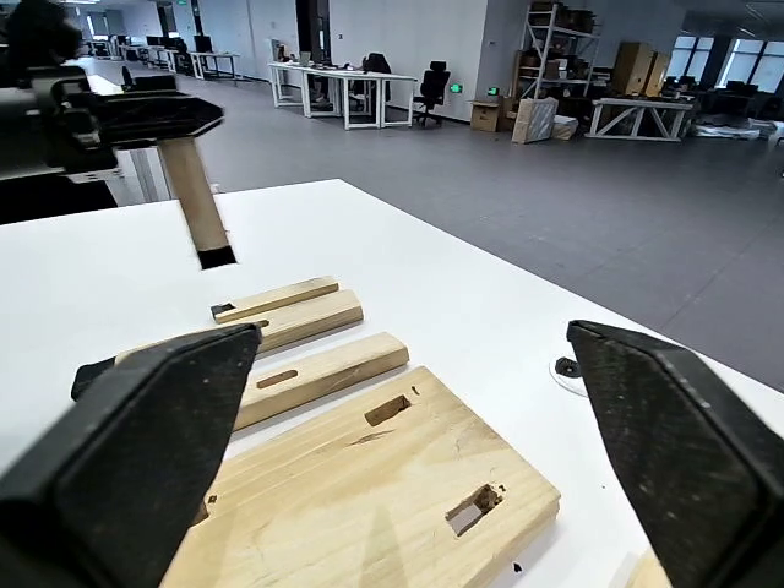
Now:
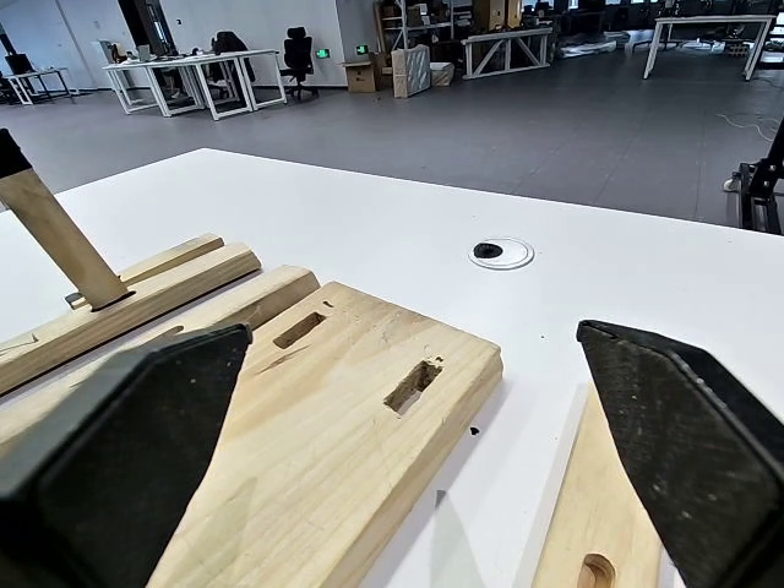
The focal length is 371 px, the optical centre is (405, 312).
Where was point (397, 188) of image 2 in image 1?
[497, 270]
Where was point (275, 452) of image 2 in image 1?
[350, 531]
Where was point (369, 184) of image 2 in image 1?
[472, 258]
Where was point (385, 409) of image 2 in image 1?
[445, 525]
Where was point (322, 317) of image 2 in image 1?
[408, 404]
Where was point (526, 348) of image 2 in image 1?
[584, 496]
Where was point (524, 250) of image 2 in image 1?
hidden
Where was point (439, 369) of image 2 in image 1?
[500, 498]
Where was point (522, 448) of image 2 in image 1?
out of view
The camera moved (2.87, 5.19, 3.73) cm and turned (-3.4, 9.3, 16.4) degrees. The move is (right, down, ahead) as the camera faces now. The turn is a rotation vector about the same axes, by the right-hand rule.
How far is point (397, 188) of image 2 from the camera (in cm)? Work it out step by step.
Match in image 1: (497, 270)
Lens distortion: small
Corrected for the turn = (497, 270) rotated by (3.4, -9.3, -16.4) degrees = (418, 233)
Parallax in y = 233 - 188 = 45 px
Pixels from centre = 233 - 312 = -79 px
Depth = (focal length * move down - pixels from centre * move ahead) / parallax = (371 * 5.19 - (-79) * 3.73) / 45 = (1925.49 - (-294.67)) / 45 = 2220.16 / 45 = 49.3 cm
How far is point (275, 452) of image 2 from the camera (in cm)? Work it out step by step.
Match in image 1: (350, 531)
Lens distortion: small
Corrected for the turn = (350, 531) rotated by (3.4, -9.3, -16.4) degrees = (352, 522)
Parallax in x = 352 - 275 = 77 px
Pixels from centre = 352 - 405 = -53 px
Depth = (focal length * move right - pixels from centre * move ahead) / parallax = (371 * 2.87 - (-53) * 3.73) / 77 = (1064.77 - (-197.69)) / 77 = 1262.46 / 77 = 16.4 cm
